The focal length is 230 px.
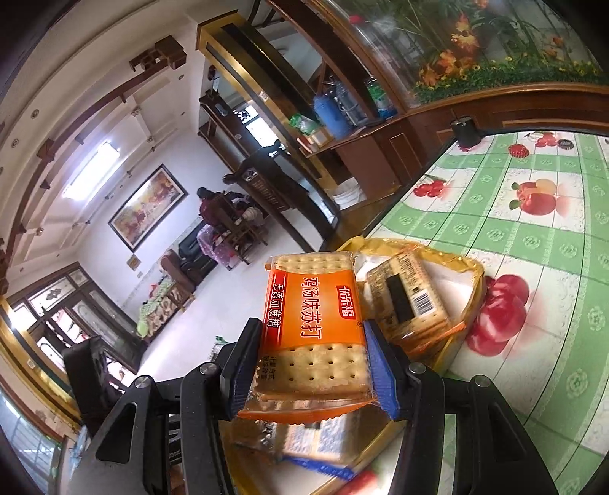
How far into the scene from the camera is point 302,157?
201.1cm

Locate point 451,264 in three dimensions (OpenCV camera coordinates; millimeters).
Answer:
(135, 2, 195)

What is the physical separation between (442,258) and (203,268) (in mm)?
4474

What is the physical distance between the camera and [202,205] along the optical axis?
2858mm

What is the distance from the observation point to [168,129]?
345.9 cm

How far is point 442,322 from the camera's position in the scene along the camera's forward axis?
0.14 metres

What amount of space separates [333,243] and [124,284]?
513.1 centimetres

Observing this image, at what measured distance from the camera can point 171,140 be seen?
12.853ft

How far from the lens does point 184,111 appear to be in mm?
3281

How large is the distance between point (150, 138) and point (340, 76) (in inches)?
152.83

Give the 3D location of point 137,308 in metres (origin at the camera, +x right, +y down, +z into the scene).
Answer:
(-3.853, 1.035, 4.118)

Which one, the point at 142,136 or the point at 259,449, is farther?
the point at 142,136

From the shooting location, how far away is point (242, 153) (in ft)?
11.12

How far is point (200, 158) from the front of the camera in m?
4.32

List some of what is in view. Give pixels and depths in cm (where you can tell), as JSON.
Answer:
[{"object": "table", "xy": [533, 213]}, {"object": "orange cracker pack", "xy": [313, 327], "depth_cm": 11.0}]

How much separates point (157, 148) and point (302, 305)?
5518 mm

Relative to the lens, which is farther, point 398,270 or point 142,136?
point 142,136

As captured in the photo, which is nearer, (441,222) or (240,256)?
(441,222)
